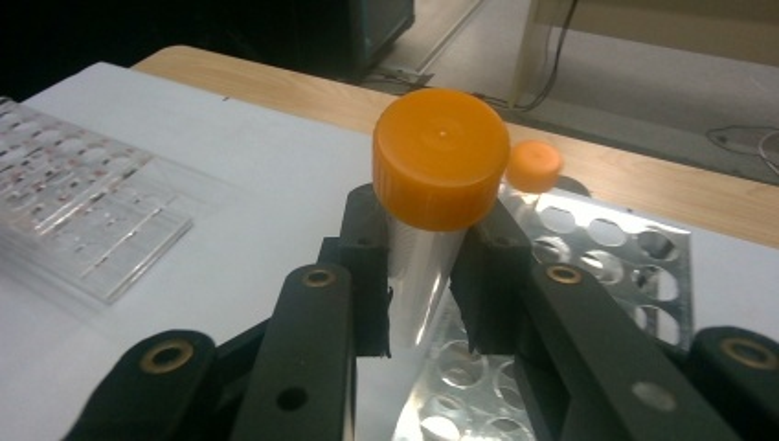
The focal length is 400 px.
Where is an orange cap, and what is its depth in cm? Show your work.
Position in the image: (440, 133)
Edge pixels: (440, 89), (440, 230)
Apparent size = 230 - 89 = 141 px
Real size ≈ 2.3 cm
Distance from the camera = focal length × real size / apparent size = 400 × 2.3 / 141 = 6.5 cm
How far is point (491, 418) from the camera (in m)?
0.15
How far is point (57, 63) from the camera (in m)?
1.02
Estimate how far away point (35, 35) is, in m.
0.96
